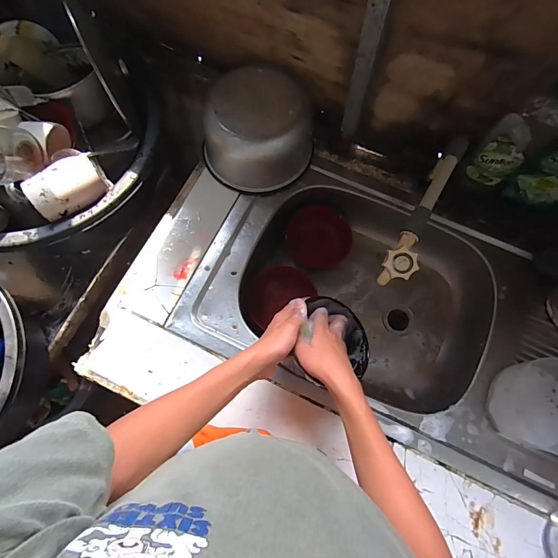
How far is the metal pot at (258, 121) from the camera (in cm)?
67.0
